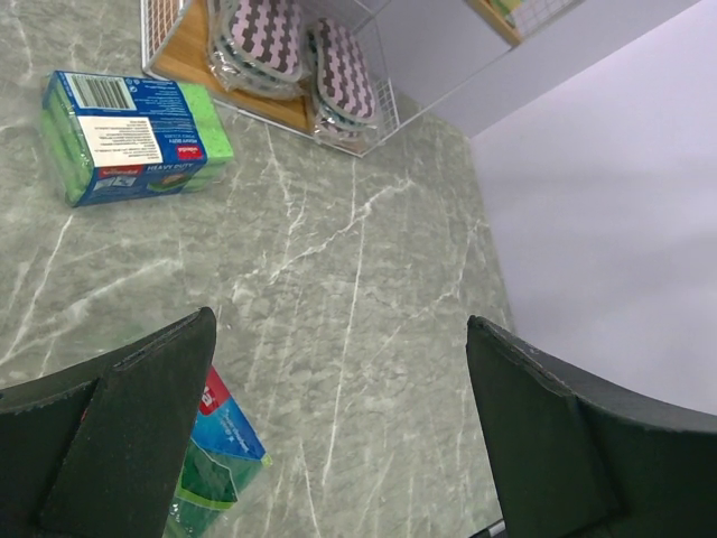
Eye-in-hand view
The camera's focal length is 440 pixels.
> Say the depth of the surface at (326, 30).
(A) 84.2 centimetres
(B) 55.0 centimetres
B
> Is the surface at (276, 105) nearer than 100 centimetres to the camera or not?
(A) No
(B) Yes
B
> Distance of the surface at (612, 135) from the lens?
(A) 52.8 centimetres
(B) 76.8 centimetres
B
